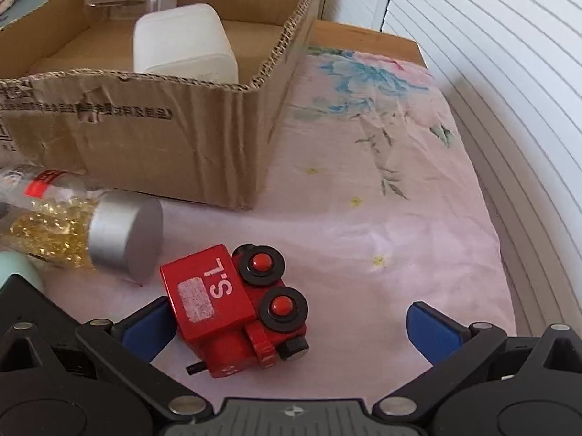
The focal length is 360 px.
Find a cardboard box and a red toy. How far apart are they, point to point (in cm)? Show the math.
Cardboard box: at (198, 141), depth ≈ 14.9 cm
Red toy: at (237, 315), depth ≈ 12.8 cm
Offset across the image ≈ 7.3 cm
Depth offset = 14.9 − 12.8 = 2.1 cm
Distance = √(offset across the image² + depth offset²) = √(7.3² + 2.1²) = 7.6 cm
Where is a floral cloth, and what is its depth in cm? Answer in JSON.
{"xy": [373, 210], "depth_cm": 20.0}
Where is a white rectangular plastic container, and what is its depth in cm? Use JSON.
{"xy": [184, 42], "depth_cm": 19.2}
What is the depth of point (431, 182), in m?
0.218
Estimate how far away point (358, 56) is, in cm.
32.3
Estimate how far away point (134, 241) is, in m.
0.138
